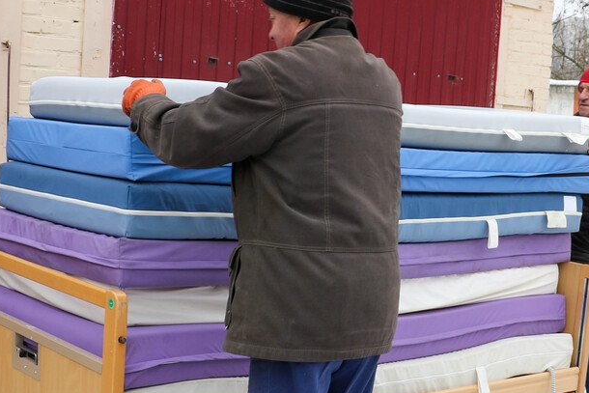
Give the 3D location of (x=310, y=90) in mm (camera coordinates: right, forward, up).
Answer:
(45, 2907, 289)

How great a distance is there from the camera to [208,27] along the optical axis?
21.4 feet

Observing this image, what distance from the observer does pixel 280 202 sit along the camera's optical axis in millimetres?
2932

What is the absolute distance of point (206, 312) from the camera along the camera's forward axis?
3464 mm

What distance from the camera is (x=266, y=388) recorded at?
118 inches

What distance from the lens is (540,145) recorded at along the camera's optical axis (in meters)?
4.34

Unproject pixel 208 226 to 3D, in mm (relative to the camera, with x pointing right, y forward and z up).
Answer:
(-272, 3426, -97)

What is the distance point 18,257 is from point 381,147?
158 cm

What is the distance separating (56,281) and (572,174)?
225 centimetres

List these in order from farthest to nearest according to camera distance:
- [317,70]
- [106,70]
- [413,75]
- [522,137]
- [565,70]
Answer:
[565,70], [413,75], [106,70], [522,137], [317,70]

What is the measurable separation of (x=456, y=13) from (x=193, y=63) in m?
2.39

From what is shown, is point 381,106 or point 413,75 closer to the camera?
point 381,106

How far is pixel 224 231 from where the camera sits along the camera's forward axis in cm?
346

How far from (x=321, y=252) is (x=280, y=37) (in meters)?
0.67

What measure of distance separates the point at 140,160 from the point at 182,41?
129 inches

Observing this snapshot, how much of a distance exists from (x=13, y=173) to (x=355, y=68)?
162 centimetres

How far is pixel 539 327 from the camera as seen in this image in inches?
178

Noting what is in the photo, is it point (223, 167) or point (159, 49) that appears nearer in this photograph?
point (223, 167)

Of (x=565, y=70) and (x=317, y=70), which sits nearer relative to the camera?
(x=317, y=70)

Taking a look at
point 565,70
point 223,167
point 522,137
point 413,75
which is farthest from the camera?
point 565,70

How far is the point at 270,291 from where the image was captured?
2.94 meters

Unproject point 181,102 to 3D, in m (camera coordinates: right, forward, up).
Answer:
(-0.35, 3.42, 0.29)

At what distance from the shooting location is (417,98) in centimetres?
785
